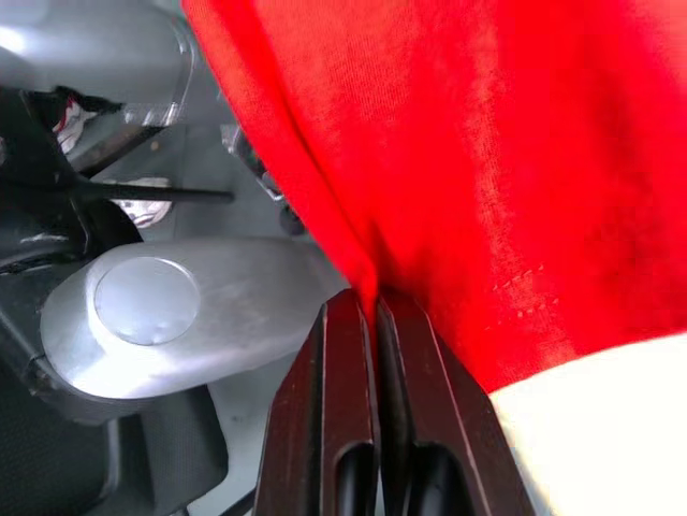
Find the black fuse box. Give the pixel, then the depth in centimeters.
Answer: This photo doesn't show any black fuse box.
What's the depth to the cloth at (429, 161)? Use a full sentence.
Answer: The cloth at (429, 161) sits 9.2cm from the camera.
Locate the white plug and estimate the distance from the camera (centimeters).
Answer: No white plug in view, so I can't say.
